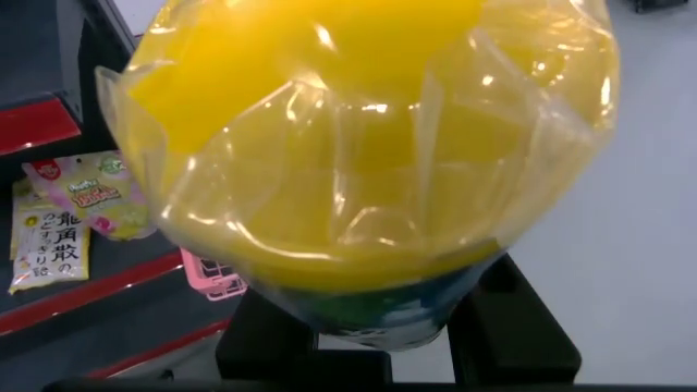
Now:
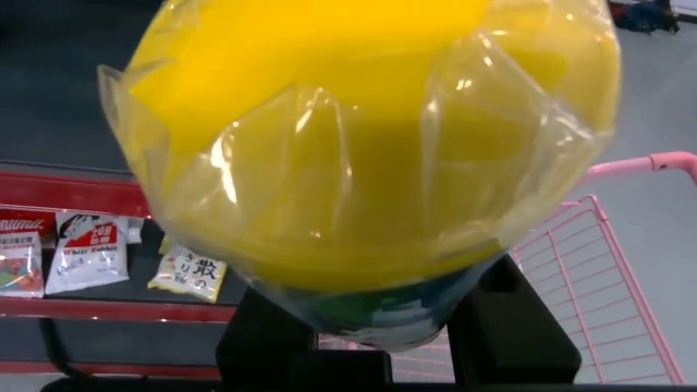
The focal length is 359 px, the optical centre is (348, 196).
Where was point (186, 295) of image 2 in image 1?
[55, 284]
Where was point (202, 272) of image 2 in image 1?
[61, 257]
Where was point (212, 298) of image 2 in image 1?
[84, 275]
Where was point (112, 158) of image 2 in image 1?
out of view
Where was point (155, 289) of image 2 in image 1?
[18, 292]
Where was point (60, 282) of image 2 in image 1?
out of view
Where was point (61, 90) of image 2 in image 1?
out of view
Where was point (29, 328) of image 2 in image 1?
out of view
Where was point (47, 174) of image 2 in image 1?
out of view
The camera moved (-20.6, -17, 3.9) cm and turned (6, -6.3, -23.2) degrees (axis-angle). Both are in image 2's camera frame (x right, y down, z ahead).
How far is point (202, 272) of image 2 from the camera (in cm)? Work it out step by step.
Same point in image 1: (61, 257)
Lens distortion: small
Corrected for the turn = (61, 257) rotated by (-6, 6.3, 23.2) degrees = (111, 186)
Disparity in x = 111 - 202 = -91 px
Pixels from centre = 111 - 348 = -237 px
Depth = (focal length · move right - pixels from centre · move ahead) / disparity = (359 · (-20.6) - (-237) · 3.9) / (-91) = (-7395.4 - (-924.3)) / (-91) = -6471.1 / (-91) = 71.1 cm
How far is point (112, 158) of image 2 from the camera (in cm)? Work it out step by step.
Same point in image 1: out of view, so can't triangulate
Estimated depth ≈ 35.4 cm
